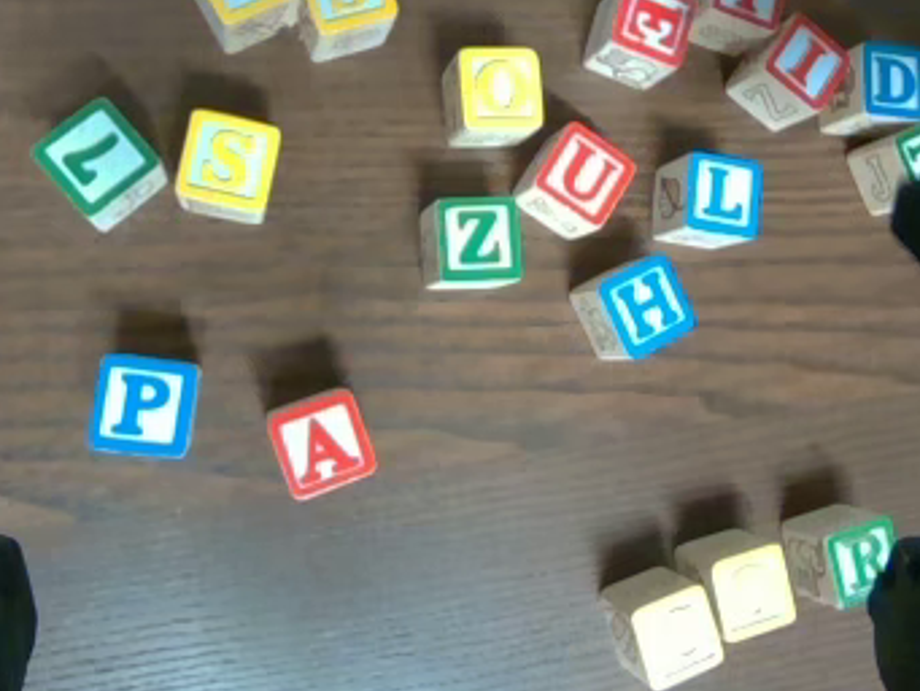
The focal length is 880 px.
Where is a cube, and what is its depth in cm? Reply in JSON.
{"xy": [227, 171], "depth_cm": 29.2}
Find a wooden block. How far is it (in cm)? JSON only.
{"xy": [651, 603], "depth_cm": 31.2}
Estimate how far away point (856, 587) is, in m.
0.329
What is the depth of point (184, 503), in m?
0.307
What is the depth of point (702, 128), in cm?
36.7
